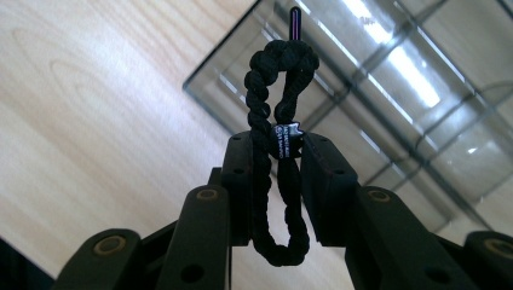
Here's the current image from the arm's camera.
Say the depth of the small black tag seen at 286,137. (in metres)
It's roughly 0.098 metres from the lens.

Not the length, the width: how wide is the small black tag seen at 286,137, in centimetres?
It measures about 1.2 centimetres.

